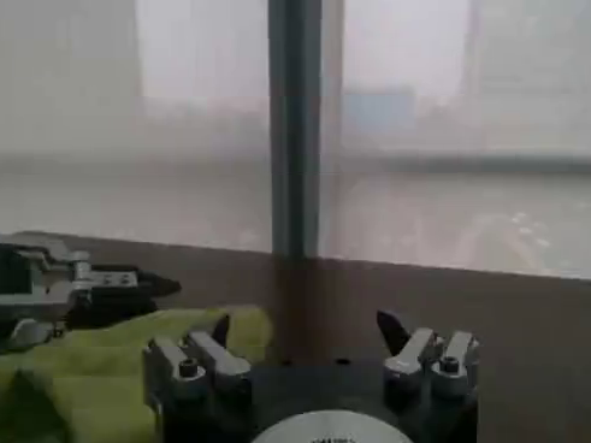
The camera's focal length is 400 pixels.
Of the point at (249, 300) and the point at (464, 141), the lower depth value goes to the point at (249, 300).
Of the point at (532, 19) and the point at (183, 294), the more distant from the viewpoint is the point at (532, 19).
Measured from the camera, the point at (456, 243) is 80 centimetres away.
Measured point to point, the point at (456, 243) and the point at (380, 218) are 16 centimetres apart.
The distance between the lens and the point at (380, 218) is 83 centimetres.
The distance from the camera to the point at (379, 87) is 77 centimetres.
